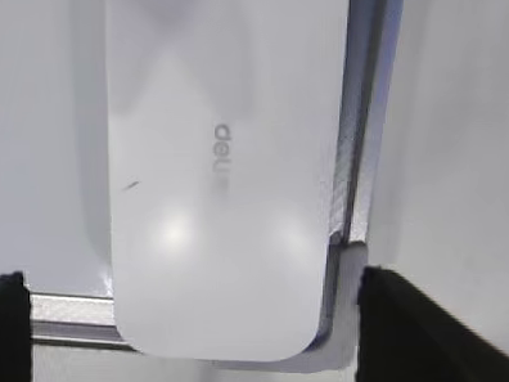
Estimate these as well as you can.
Question: How much reach is still needed along the approach axis to get level with the white eraser near 219,136?
1. 29 mm 2. 15 mm 3. 55 mm 4. 105 mm
Answer: 3

Question: Determine the left-right offset of the white eraser near 219,136 from the fingertips.
Answer: right: 8 mm

Question: From the end effector's own viewpoint, up or down to point at the white eraser near 219,136?
1. down 2. up
Answer: 2

